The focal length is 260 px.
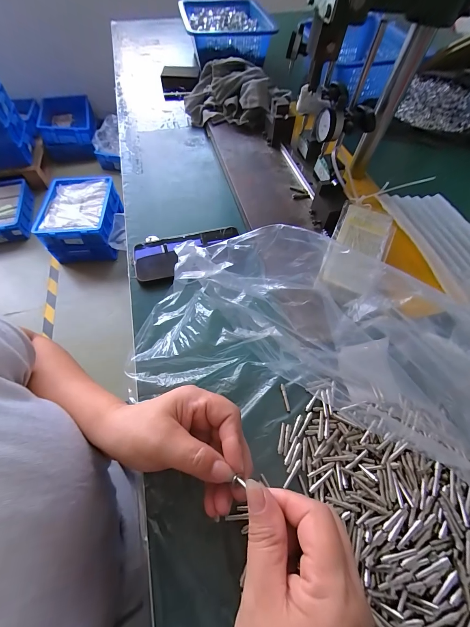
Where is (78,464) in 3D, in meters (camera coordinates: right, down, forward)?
(-0.123, 0.120, 0.208)

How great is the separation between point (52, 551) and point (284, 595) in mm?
144

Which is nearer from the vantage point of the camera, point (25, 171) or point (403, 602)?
point (403, 602)

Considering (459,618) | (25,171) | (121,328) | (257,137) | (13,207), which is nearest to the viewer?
(459,618)

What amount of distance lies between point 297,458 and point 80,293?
135.8 cm

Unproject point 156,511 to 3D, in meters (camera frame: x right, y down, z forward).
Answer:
(-0.071, 0.178, 0.236)

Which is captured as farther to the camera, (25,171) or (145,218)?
(25,171)

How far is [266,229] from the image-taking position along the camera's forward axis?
0.797 ft

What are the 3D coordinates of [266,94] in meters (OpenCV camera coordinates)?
(0.065, -0.449, 0.540)

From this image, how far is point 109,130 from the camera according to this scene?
5.618ft

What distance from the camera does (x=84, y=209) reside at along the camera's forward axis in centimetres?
130.7

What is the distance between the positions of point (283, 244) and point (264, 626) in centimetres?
25.5

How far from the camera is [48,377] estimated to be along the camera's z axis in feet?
0.94

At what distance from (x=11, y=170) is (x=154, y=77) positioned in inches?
53.53

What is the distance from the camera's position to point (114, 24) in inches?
39.75

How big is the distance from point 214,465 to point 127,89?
3.931 feet

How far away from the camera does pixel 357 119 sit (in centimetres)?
36.6

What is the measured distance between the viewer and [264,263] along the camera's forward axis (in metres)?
0.26

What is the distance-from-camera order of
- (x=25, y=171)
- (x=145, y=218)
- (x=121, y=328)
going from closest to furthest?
(x=145, y=218) → (x=121, y=328) → (x=25, y=171)

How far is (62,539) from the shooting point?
0.570ft

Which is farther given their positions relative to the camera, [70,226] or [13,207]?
[13,207]

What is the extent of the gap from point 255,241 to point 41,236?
4.565 feet

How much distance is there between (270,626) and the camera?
0.440ft
